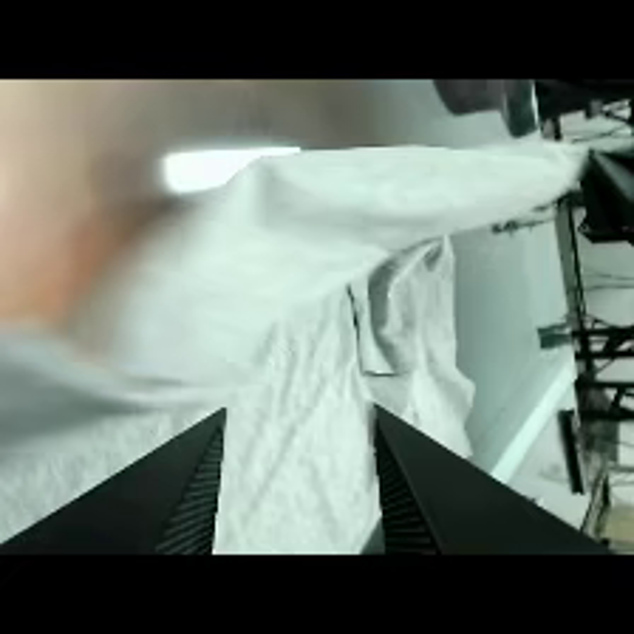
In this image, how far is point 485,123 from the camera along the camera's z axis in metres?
0.807

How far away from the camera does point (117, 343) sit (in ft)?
1.083

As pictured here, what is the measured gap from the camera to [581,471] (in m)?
1.127

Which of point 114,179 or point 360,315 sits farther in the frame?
point 360,315

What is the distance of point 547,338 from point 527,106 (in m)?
0.334

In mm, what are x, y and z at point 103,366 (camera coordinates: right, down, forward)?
(-91, 18, 322)

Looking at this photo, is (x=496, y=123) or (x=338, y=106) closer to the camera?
(x=338, y=106)

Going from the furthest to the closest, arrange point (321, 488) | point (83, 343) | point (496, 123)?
1. point (496, 123)
2. point (321, 488)
3. point (83, 343)

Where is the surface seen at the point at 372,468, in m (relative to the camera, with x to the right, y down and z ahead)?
(0.059, 0.109, 0.527)

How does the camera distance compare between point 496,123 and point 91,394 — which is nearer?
point 91,394

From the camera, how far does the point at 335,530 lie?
47.8cm

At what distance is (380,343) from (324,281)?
0.326ft

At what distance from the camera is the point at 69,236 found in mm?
310

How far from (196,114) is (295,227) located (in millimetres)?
99

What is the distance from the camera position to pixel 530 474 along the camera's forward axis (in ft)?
2.979

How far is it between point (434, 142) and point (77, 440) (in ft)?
1.628

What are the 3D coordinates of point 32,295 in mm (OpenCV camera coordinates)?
(-113, -14, 292)

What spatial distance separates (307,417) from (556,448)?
694 mm

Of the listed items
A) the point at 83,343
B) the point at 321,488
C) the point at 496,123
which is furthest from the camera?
the point at 496,123

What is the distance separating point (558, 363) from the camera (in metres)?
1.045

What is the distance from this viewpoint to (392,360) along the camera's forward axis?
573 mm

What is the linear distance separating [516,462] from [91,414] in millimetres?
669

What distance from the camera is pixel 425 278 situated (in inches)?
24.74
